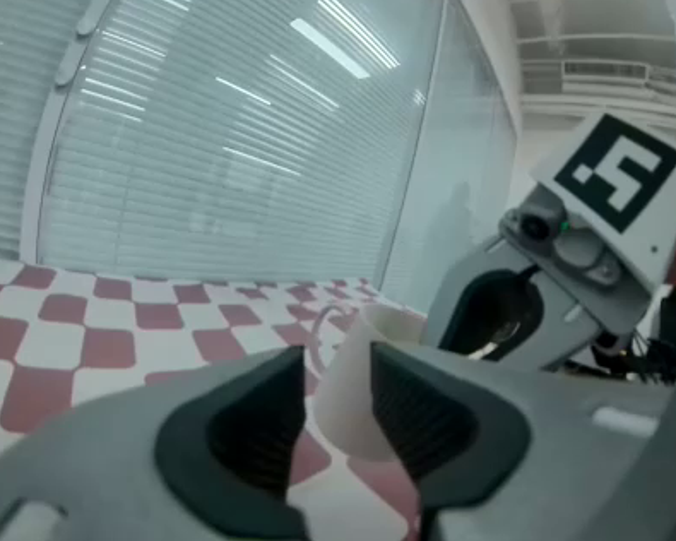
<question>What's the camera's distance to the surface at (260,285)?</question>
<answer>roughly 640 mm</answer>
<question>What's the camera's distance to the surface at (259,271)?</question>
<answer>roughly 674 mm</answer>
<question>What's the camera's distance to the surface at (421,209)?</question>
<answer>roughly 1184 mm</answer>
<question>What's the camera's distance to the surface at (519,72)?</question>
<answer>roughly 2048 mm</answer>
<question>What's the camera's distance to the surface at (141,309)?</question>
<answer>roughly 353 mm</answer>
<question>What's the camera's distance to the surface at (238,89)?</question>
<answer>roughly 467 mm</answer>
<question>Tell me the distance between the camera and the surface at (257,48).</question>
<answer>roughly 449 mm</answer>
